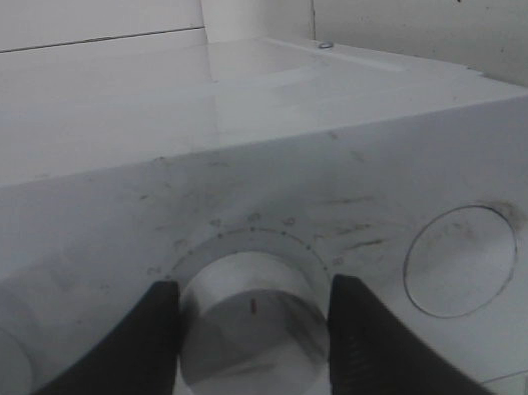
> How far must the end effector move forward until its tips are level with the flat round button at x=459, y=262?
2.4 centimetres
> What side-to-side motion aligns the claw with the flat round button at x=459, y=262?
6.0 centimetres to the right
